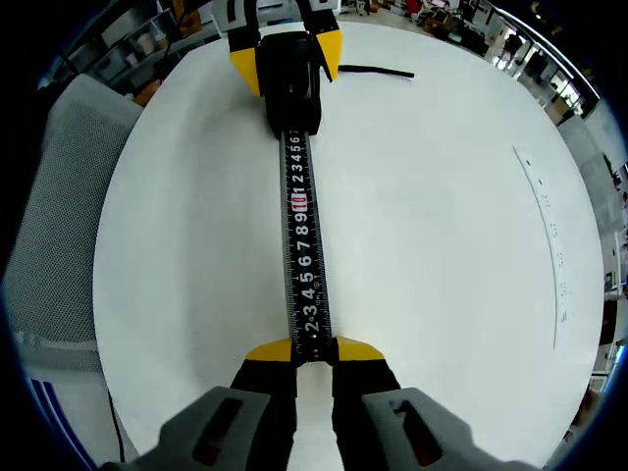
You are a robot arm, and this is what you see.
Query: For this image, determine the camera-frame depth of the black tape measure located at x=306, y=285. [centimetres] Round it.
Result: 12 cm from the camera.
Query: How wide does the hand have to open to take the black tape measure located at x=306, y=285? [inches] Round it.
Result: About 1 in.
